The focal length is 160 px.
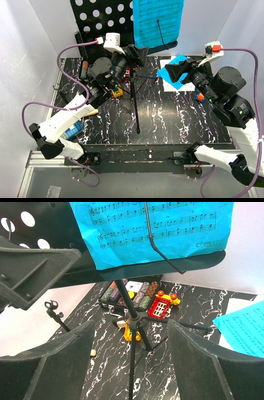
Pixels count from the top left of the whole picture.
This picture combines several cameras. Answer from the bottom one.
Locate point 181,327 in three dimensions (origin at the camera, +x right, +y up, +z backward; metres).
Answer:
(0.037, -0.019, -0.122)

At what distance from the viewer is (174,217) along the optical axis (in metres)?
0.21

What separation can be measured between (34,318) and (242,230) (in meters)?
0.96

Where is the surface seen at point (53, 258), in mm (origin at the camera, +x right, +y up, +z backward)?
(-88, 50, -181)

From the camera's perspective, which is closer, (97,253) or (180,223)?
(180,223)

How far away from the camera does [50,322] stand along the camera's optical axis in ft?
2.90

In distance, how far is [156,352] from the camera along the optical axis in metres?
0.63

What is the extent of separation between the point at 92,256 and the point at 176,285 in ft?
2.12

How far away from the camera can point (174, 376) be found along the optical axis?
1.815 ft

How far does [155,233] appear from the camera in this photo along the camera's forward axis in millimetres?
231

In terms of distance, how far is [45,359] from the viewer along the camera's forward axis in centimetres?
6.7

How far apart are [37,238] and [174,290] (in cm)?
65.9

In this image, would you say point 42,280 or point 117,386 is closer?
point 42,280

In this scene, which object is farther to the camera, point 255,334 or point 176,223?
point 255,334

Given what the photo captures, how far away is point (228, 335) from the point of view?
1.921ft

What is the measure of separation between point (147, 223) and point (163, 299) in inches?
21.60

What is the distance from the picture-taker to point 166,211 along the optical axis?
212 millimetres
